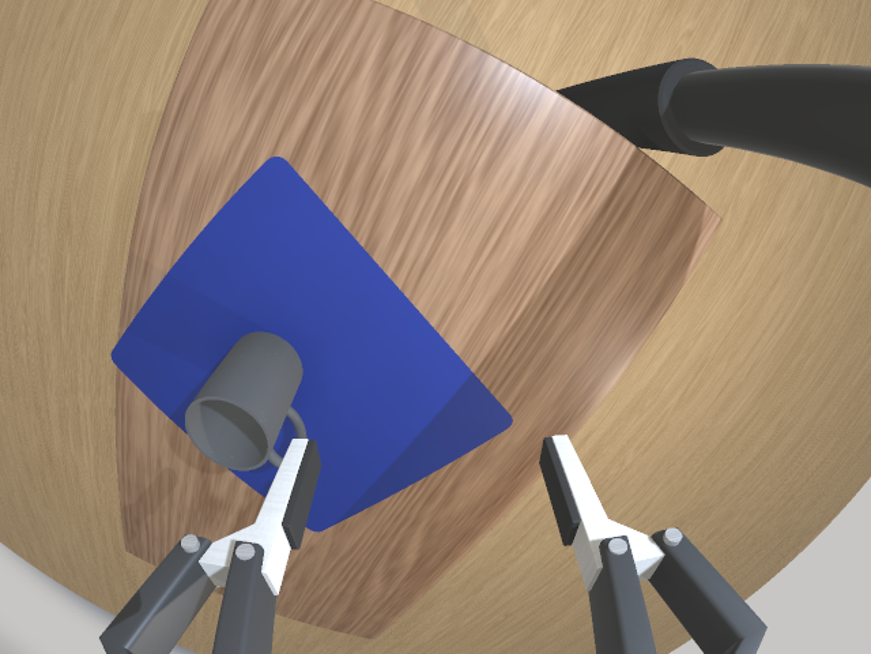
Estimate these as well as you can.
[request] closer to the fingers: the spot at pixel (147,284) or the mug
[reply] mug
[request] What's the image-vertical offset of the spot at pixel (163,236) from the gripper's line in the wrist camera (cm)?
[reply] up by 2.0
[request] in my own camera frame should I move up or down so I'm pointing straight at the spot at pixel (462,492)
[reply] down
